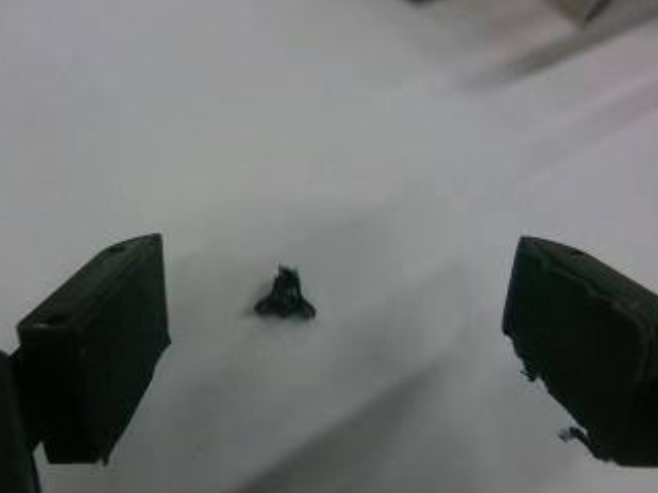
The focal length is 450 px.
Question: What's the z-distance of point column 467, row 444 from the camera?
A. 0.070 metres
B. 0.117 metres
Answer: B. 0.117 metres

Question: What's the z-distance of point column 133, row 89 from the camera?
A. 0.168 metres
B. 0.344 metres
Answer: A. 0.168 metres

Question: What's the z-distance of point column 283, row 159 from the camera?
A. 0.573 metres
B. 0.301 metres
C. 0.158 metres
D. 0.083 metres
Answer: C. 0.158 metres

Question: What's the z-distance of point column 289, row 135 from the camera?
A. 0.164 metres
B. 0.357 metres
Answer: A. 0.164 metres

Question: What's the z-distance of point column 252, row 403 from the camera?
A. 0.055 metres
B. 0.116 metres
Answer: B. 0.116 metres

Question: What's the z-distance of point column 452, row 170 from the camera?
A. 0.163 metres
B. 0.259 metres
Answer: A. 0.163 metres

